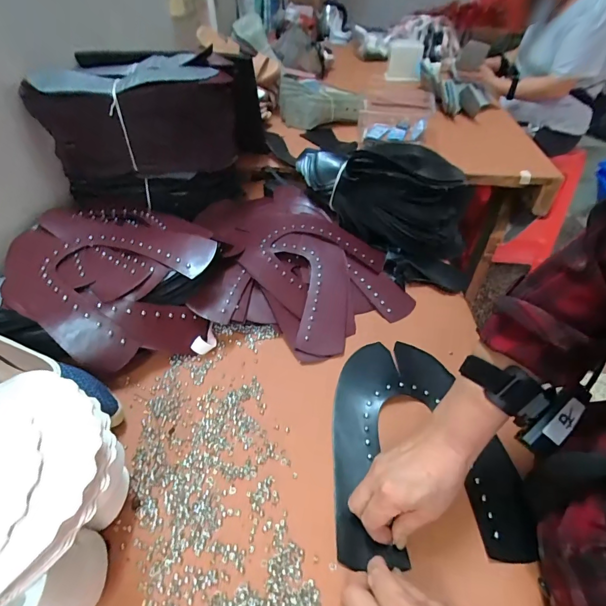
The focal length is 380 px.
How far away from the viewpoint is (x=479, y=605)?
314 millimetres

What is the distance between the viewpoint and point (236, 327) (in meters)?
0.545

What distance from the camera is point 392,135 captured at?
98.4 cm

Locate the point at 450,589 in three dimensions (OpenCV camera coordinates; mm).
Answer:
(128, 248, 323)

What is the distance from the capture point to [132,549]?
13.68 inches

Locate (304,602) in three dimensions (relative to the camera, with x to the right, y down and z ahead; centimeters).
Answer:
(0.1, 26.1, 32.2)

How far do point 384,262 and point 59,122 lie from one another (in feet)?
1.779

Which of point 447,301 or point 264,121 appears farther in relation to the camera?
point 264,121

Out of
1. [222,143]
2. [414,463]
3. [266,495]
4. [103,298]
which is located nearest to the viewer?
[414,463]

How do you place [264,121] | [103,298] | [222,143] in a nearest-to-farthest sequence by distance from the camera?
1. [103,298]
2. [222,143]
3. [264,121]

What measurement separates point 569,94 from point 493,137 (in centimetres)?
29.3

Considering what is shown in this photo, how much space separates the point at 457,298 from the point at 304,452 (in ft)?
1.123

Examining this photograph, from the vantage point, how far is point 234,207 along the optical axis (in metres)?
0.688

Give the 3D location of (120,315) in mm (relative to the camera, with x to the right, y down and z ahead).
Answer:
(-227, 16, 467)

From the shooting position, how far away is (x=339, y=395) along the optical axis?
47.7cm

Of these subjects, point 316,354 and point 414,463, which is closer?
point 414,463

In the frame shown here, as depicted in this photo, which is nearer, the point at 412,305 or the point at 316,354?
the point at 316,354

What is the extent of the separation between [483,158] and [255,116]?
0.786m

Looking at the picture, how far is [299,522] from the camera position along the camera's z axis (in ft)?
1.209

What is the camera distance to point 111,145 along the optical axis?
1.965 feet

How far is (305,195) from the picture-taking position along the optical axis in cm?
71.9

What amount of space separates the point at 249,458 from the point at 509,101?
1.297 meters

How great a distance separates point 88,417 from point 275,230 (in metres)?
0.447
